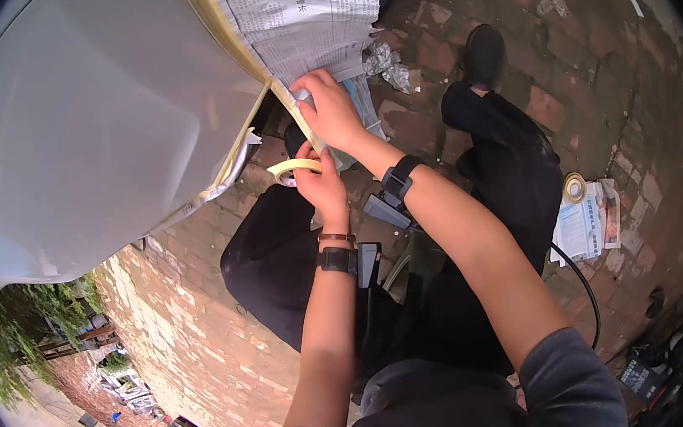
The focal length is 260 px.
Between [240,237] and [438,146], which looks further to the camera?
[438,146]

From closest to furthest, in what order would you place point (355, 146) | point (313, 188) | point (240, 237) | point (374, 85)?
point (355, 146) → point (313, 188) → point (240, 237) → point (374, 85)

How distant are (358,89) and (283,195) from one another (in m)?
0.317

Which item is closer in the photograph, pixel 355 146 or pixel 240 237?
pixel 355 146

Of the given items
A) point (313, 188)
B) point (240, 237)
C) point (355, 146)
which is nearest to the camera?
point (355, 146)

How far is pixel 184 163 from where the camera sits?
0.945 feet

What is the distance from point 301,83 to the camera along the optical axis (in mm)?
352

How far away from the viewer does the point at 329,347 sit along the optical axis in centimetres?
32.5

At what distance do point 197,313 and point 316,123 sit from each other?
169.0 centimetres

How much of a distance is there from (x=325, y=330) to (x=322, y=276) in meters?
0.082

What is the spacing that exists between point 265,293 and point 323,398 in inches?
7.28

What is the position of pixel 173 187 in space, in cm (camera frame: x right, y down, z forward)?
(-23.3, -3.7, 30.3)

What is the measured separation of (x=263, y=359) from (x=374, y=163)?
158.0 centimetres

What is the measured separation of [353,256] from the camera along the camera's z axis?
39.5cm

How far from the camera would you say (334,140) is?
0.351m

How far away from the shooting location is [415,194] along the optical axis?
0.996 ft

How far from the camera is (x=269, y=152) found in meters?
0.873

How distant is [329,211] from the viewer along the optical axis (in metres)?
0.404

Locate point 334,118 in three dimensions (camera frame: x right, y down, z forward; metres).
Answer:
(-0.009, -0.130, 0.337)

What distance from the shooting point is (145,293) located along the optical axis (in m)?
1.788

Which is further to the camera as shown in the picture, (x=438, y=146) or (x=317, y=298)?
(x=438, y=146)

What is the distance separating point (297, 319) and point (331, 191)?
8.37 inches

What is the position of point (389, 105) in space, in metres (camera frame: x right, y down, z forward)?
(0.144, -0.326, 0.721)
